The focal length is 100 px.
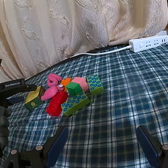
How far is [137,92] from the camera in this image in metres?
0.174

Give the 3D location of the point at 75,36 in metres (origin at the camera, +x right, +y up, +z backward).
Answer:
(-0.043, 0.195, -0.381)

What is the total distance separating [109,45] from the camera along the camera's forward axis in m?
0.400

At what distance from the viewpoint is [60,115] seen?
0.212 metres

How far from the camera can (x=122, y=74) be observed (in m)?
0.239

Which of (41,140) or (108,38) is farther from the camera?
(108,38)

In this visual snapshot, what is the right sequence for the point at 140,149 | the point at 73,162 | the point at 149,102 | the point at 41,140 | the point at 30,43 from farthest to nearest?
1. the point at 30,43
2. the point at 41,140
3. the point at 149,102
4. the point at 73,162
5. the point at 140,149

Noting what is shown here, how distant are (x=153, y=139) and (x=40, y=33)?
542mm

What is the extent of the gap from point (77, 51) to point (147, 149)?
0.469 m

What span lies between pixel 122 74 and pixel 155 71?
85mm

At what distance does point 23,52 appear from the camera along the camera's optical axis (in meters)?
0.471

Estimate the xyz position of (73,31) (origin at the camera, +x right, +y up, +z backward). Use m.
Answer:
(-0.052, 0.216, -0.372)

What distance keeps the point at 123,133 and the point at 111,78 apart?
0.144 meters

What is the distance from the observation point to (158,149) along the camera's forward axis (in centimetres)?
5.0

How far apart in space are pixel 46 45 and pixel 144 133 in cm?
51.6

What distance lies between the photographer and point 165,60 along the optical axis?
21.5 centimetres

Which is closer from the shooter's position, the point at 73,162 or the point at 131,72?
the point at 73,162

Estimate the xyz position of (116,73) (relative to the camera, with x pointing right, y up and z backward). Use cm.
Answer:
(8.1, 2.8, -24.9)

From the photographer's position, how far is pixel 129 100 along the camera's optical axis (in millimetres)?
167

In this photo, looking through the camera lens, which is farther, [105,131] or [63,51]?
[63,51]

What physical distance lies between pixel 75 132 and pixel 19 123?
0.730 feet

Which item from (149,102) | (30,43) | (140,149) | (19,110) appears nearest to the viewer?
(140,149)

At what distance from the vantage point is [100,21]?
0.305 metres
